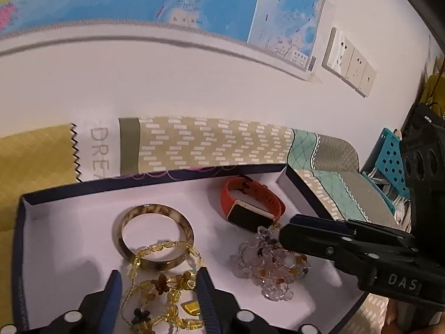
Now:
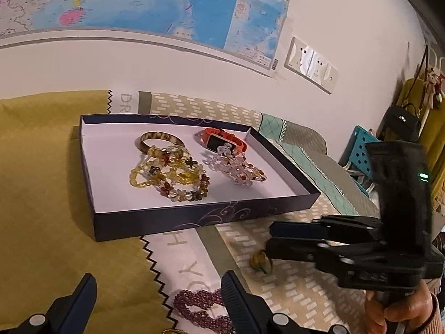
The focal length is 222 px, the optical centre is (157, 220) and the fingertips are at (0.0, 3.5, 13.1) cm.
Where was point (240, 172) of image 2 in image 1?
[276, 274]
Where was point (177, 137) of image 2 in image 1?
[181, 213]
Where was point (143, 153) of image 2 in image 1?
[124, 262]
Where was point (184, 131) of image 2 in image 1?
[191, 191]
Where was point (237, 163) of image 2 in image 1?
[273, 254]
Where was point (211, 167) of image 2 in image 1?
[235, 270]
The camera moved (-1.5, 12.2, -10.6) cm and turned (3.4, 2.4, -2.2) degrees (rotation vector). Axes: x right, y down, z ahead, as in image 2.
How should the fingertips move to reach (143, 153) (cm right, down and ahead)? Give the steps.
Same point in image 1: (124, 262)
Lens distortion: small
Without the rotation = (124, 262) rotated by (-3.4, -2.4, 2.2) degrees = (112, 275)
Shift in y = 275 - 153 = 122 px
Pixels from centre = 275 - 220 = 55 px
Depth = (focal length * move down - pixels from centre * move ahead) / shift = (222 * 12.2 - 55 * (-10.6)) / 122 = (2708.4 - (-583)) / 122 = 3291.4 / 122 = 27.0 cm
Right of the camera ~ -1.7 cm
Down from the camera ~ -8.4 cm
From the fingertips = (right, down, depth) - fingertips = (-1.7, -8.4, 27.0) - (0.0, 3.5, 13.1) = (-1.7, -11.9, 13.9) cm
Between the fingers? no
